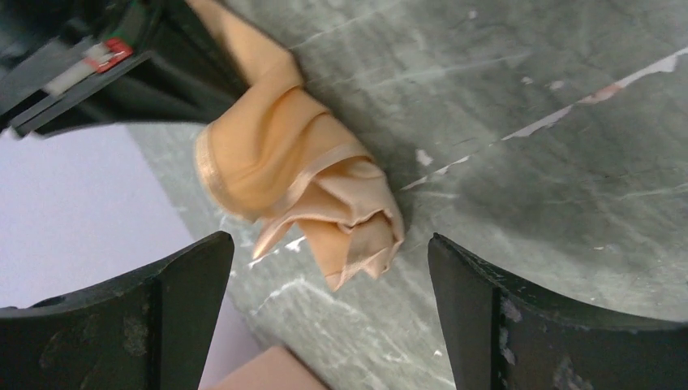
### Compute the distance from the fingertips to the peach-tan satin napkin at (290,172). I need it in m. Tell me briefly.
My estimate: 0.044 m.

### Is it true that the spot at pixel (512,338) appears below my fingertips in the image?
Yes.

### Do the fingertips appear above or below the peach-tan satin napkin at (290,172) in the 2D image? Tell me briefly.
The fingertips appear below the peach-tan satin napkin at (290,172) in the 2D image.

